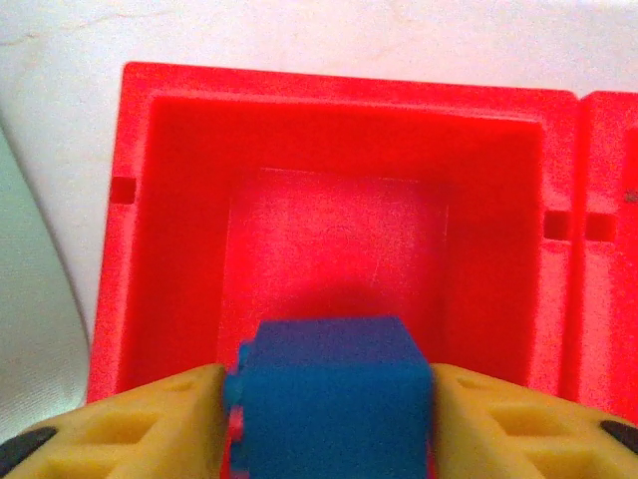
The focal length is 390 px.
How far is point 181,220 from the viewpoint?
127 millimetres

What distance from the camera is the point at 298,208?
0.574 feet

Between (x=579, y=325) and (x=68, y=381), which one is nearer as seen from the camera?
(x=579, y=325)

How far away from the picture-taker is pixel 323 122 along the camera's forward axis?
0.111 m

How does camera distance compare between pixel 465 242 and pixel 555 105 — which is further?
pixel 465 242

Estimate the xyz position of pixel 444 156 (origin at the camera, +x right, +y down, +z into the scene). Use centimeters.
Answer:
(4.2, -2.8, 13.2)

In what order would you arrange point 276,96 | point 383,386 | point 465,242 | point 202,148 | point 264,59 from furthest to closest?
point 264,59 → point 465,242 → point 202,148 → point 276,96 → point 383,386

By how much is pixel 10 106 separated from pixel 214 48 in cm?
10.3

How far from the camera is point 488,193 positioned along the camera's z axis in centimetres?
12.7

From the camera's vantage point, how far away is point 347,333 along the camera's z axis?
0.100 meters

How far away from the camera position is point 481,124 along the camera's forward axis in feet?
0.335

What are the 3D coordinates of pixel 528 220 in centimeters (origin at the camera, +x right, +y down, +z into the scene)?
(5.5, -0.5, 10.2)

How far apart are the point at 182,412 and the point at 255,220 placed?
11.3 centimetres

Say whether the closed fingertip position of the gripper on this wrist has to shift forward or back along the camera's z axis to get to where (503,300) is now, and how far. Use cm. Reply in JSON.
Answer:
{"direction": "forward", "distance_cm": 1.9}

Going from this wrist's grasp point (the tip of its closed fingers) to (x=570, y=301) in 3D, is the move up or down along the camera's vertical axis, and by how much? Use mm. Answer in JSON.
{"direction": "up", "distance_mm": 19}

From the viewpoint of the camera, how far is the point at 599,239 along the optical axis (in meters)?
0.095

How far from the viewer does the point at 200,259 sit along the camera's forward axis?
14.6cm

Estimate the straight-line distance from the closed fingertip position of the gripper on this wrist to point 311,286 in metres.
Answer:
0.081

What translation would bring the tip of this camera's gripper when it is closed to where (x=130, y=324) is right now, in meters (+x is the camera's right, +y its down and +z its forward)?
(-0.051, -0.012, 0.009)

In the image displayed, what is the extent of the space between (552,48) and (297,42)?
0.383 ft

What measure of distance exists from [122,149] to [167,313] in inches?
2.03

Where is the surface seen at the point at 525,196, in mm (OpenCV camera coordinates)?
(55, -11, 104)

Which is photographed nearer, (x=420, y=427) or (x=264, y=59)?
(x=420, y=427)

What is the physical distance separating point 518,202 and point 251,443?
0.090 meters

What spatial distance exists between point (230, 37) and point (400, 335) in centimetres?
16.0

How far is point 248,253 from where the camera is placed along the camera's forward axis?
0.574 feet

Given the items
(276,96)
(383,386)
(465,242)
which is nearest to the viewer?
(383,386)
